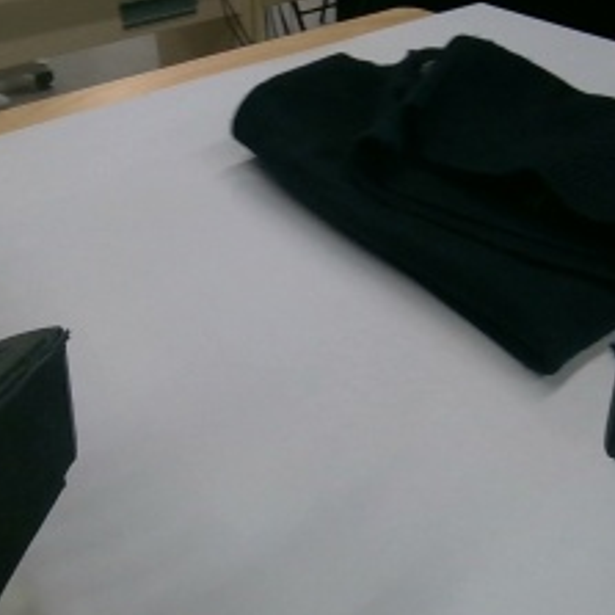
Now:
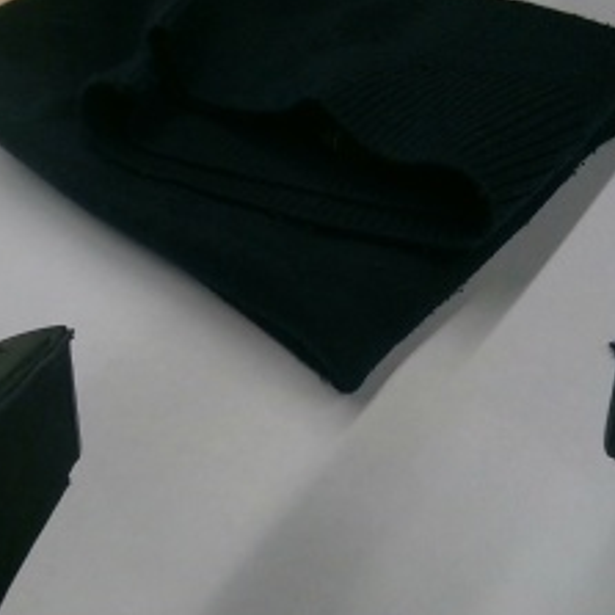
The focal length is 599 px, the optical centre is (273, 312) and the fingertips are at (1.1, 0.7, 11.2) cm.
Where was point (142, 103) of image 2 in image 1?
[396, 155]
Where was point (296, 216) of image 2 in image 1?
[510, 249]
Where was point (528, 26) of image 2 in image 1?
out of view
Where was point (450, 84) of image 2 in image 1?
out of view
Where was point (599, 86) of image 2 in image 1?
out of view
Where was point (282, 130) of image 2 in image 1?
[496, 189]
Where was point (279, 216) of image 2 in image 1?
[496, 247]
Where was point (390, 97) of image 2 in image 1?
[590, 175]
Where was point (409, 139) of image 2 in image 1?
[606, 205]
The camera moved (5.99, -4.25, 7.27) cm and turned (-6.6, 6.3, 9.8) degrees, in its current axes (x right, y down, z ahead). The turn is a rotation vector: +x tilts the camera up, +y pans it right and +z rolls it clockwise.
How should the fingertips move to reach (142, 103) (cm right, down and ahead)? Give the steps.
Match in image 1: (396, 155)
Lens distortion: small
Corrected for the turn = (396, 155) rotated by (6.6, -6.3, -9.8) degrees = (297, 68)
Shift in x = 297 − 142 = 155 px
Pixels from centre = 297 − 273 = 24 px
Depth = (focal length × move right − pixels from centre × move ahead) / shift = (599 × 5.99 − 24 × 7.27) / 155 = (3588.01 − 174.48) / 155 = 3413.53 / 155 = 22.0 cm
Right of the camera = (x − centre x) × depth / focal length = (142 − 273) × 22.0 / 599 = -4.8 cm
Down from the camera = (y − centre y) × depth / focal length = (103 − 312) × 22.0 / 599 = -7.7 cm
Offset = (right, down, depth) − fingertips = (-4.8, -7.7, 22.0) − (1.1, 0.7, 11.2) = (-5.9, -8.4, 10.8) cm
Would the fingertips close on that exact spot? no
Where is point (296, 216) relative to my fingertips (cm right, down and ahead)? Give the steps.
Match in image 1: (510, 249)
Lens distortion: small
Corrected for the turn = (510, 249) rotated by (6.6, -6.3, -9.8) degrees = (422, 148)
Shift in x = 422 − 296 = 126 px
Pixels from centre = 422 − 273 = 149 px
Depth = (focal length × move right − pixels from centre × move ahead) / shift = (599 × 5.99 − 149 × 7.27) / 126 = (3588.01 − 1083.23) / 126 = 2504.78 / 126 = 19.9 cm
Right of the camera = (x − centre x) × depth / focal length = (296 − 273) × 19.9 / 599 = 0.8 cm
Down from the camera = (y − centre y) × depth / focal length = (216 − 312) × 19.9 / 599 = -3.2 cm
Offset = (right, down, depth) − fingertips = (0.8, -3.2, 19.9) − (1.1, 0.7, 11.2) = (-0.3, -3.9, 8.7) cm
Would the fingertips close on that exact spot? no
